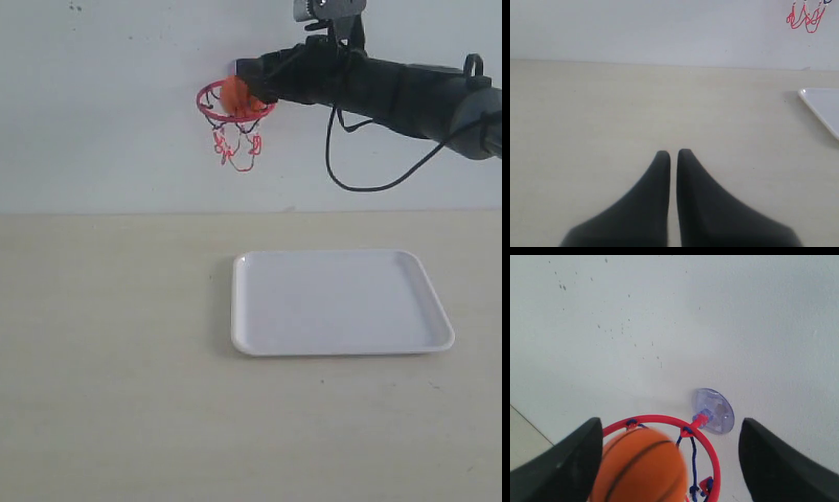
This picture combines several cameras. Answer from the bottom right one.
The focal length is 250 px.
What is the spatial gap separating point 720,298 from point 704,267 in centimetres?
2.4

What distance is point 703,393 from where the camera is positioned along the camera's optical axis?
20.8 cm

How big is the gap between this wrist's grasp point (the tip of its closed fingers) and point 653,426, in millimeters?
141

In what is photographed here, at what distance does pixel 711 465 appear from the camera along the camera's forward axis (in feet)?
0.75

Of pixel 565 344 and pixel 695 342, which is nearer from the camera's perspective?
pixel 695 342

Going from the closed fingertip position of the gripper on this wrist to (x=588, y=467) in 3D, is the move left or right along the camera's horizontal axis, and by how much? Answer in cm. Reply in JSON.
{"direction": "left", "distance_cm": 3.2}

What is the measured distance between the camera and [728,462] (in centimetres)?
21.4

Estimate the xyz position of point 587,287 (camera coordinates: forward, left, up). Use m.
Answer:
(0.278, 0.094, 0.088)

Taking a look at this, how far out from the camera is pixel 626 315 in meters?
0.25

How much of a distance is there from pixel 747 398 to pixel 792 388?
0.107 feet

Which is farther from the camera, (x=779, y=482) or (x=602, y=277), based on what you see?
(x=602, y=277)

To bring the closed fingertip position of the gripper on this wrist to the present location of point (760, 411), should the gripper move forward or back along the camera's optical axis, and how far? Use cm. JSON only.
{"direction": "forward", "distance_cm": 6.0}

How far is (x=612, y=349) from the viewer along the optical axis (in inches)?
11.04

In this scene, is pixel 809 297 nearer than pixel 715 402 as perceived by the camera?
Yes

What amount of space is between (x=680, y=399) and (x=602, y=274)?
0.477 ft

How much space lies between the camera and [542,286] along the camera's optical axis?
1.149ft

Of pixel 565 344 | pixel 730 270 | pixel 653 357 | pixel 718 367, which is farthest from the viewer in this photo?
pixel 565 344

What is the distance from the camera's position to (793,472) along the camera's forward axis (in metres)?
0.07

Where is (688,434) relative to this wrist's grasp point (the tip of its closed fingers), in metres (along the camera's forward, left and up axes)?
(0.075, -0.012, -0.019)

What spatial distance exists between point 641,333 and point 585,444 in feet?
0.52

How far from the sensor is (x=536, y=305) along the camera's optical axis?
382mm

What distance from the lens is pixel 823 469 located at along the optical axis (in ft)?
0.25

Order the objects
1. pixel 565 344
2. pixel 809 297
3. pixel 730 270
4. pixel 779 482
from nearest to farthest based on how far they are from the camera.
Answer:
1. pixel 779 482
2. pixel 809 297
3. pixel 730 270
4. pixel 565 344

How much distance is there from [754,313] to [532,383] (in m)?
0.48

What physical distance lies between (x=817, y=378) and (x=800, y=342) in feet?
0.07

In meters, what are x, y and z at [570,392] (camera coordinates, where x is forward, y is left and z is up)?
(0.394, 0.161, -0.037)

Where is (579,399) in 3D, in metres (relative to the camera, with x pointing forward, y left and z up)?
(0.378, 0.140, -0.045)
